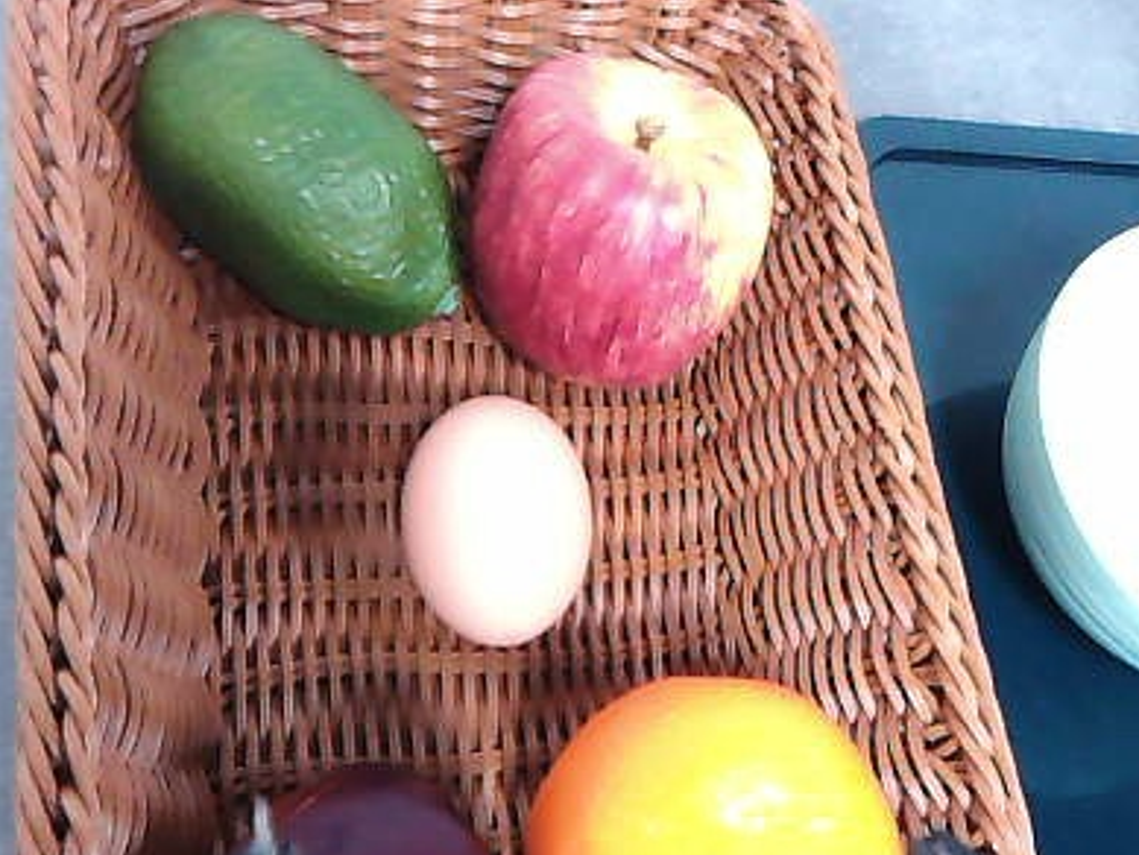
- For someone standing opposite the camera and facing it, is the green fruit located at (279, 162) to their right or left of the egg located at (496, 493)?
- Right.
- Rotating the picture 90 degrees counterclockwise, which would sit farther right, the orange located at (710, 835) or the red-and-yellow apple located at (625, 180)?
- The orange.
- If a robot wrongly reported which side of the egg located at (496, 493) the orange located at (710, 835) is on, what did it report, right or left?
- Left.
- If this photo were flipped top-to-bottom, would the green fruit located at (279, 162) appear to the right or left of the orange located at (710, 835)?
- Left.
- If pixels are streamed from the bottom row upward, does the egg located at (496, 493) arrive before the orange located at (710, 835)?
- No.
